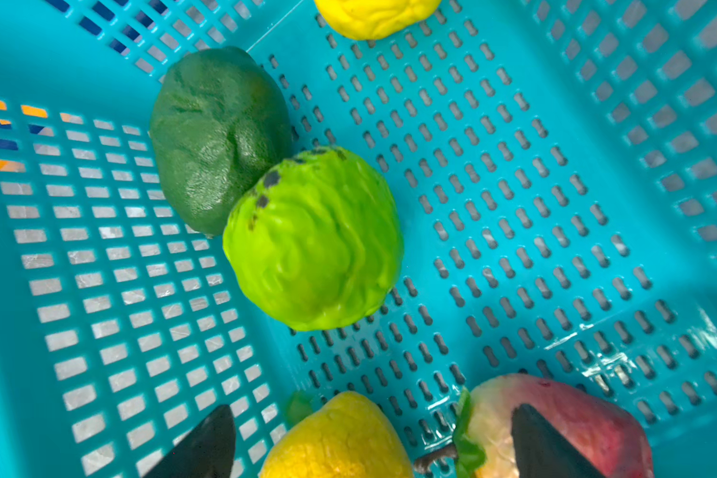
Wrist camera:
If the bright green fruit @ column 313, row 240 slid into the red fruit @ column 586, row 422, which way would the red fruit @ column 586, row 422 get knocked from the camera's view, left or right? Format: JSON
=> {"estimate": "right"}
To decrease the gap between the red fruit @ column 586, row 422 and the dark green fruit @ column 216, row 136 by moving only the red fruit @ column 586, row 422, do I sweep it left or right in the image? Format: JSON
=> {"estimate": "left"}
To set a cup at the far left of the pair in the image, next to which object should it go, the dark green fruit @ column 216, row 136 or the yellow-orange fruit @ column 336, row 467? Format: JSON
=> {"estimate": "the dark green fruit"}
